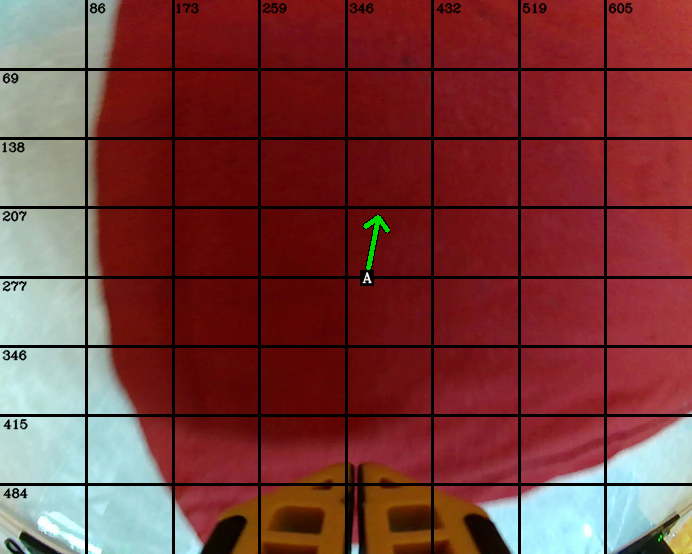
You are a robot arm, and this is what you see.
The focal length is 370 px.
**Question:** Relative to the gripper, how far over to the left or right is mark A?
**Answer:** Relative to the jaws, the side-to-side position of mark A is 15mm to the right.

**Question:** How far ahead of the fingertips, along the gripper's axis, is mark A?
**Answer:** The approach-axis offset between the TCP and mark A is 29mm.

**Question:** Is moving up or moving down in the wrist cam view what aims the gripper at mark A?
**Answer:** For pointing at mark A, the required shift in the wrist image is up.

